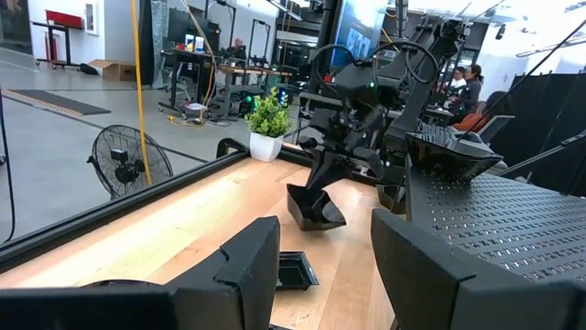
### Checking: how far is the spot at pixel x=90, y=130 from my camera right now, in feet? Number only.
10.7

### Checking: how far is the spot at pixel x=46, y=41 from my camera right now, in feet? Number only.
17.8

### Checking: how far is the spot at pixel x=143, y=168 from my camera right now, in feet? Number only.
5.5

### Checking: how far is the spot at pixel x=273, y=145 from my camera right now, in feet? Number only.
2.5

